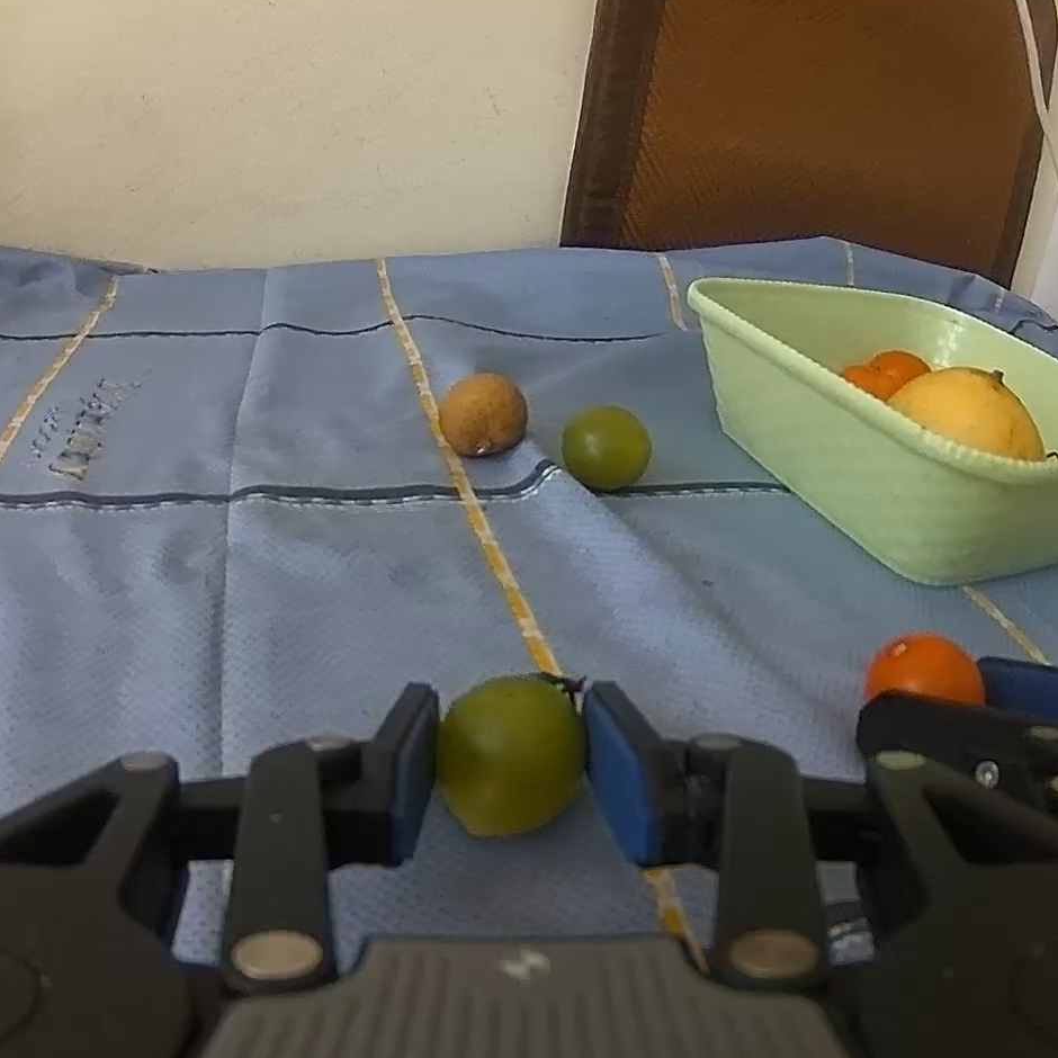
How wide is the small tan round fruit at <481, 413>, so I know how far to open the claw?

2.8 cm.

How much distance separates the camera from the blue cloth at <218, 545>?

21.8 cm.

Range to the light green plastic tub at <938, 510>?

22.4 cm.

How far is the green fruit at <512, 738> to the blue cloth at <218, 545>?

12.0 cm.

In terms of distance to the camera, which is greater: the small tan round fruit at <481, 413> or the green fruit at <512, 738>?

The small tan round fruit.

